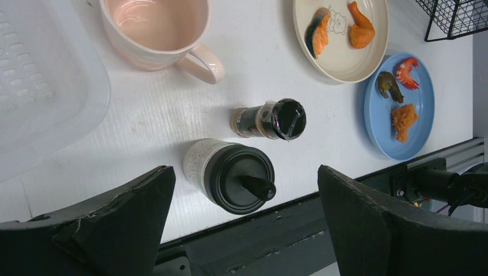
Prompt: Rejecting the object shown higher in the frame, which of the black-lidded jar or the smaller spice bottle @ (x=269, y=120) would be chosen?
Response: the black-lidded jar

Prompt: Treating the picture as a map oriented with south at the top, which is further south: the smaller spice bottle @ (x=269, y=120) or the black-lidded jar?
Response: the smaller spice bottle

